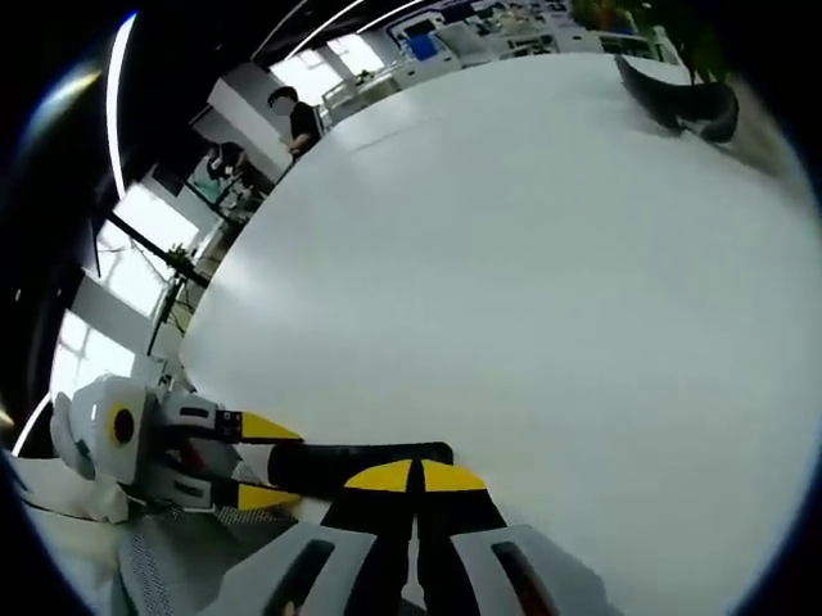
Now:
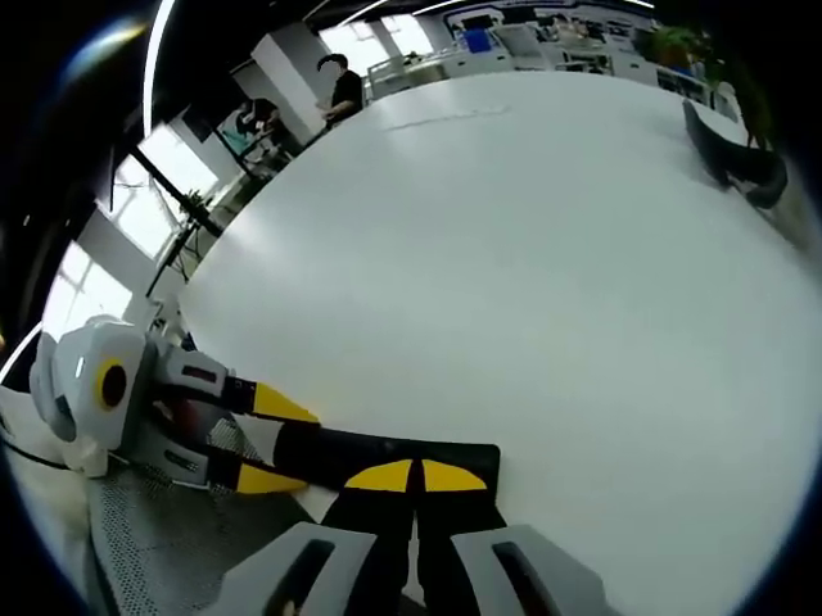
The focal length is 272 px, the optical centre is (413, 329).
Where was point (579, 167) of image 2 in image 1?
[532, 146]
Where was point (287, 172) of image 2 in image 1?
[261, 211]
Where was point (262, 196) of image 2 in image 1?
[242, 239]
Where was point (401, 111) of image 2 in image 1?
[359, 131]
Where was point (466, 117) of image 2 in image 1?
[420, 124]
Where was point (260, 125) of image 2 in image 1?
[229, 170]
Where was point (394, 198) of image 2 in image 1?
[360, 215]
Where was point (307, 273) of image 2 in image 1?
[289, 303]
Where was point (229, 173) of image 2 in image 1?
[208, 222]
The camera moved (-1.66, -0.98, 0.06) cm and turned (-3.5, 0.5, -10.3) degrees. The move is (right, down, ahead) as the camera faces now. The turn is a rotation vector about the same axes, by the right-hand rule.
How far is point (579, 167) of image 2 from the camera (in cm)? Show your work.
In image 1: (532, 146)
Lens distortion: too large to triangulate
Depth ≈ 20.1 cm
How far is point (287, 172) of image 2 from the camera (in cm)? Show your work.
In image 1: (261, 211)
Lens distortion: too large to triangulate
Depth ≈ 68.1 cm
